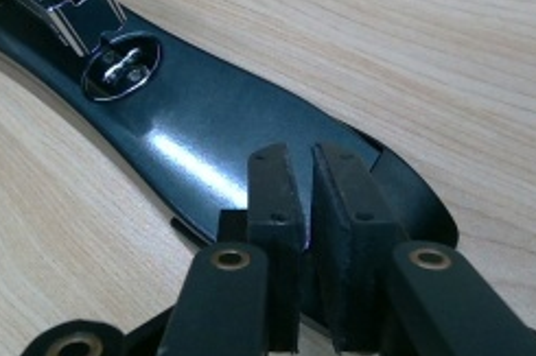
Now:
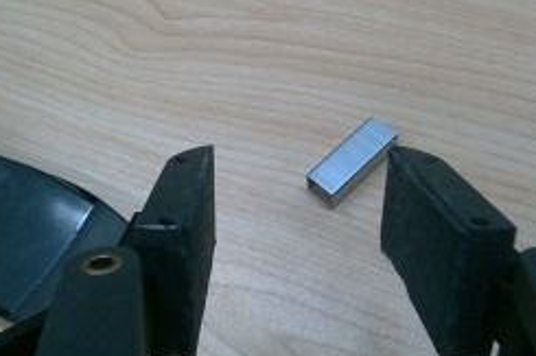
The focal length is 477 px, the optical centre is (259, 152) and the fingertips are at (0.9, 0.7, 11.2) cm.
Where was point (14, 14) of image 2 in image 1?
out of view
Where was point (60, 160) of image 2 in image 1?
[293, 79]
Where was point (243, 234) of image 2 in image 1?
out of view
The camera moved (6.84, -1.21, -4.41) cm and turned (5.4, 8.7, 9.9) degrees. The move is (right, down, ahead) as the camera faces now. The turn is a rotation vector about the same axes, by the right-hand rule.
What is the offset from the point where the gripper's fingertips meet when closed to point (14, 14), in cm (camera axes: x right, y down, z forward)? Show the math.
Same point in image 1: out of view, so can't triangulate
Estimated depth ≈ 26.6 cm
Right of the camera ≈ -13.8 cm
Down from the camera ≈ -7.8 cm
Offset = (right, down, depth) - fingertips = (-13.8, -7.8, 26.6) - (0.9, 0.7, 11.2) = (-14.7, -8.5, 15.4) cm
Would the fingertips close on that exact spot? no
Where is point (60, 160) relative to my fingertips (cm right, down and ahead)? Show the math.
Same point in image 1: (293, 79)
Lens distortion: small
Without the rotation = (293, 79) rotated by (-5.4, -8.7, -9.9) degrees = (212, 126)
Parallax in x = 212 - 60 = 152 px
Pixels from centre = 212 - 259 = -47 px
Depth = (focal length × move right - pixels from centre × move ahead) / parallax = (477 × 6.84 - (-47) × (-4.41)) / 152 = (3262.68 - 207.27) / 152 = 3055.41 / 152 = 20.1 cm
Right of the camera = (x - centre x) × depth / focal length = (60 - 259) × 20.1 / 477 = -8.4 cm
Down from the camera = (y - centre y) × depth / focal length = (160 - 152) × 20.1 / 477 = 0.3 cm
Offset = (right, down, depth) - fingertips = (-8.4, 0.3, 20.1) - (0.9, 0.7, 11.2) = (-9.3, -0.4, 8.9) cm
Would the fingertips close on that exact spot? no
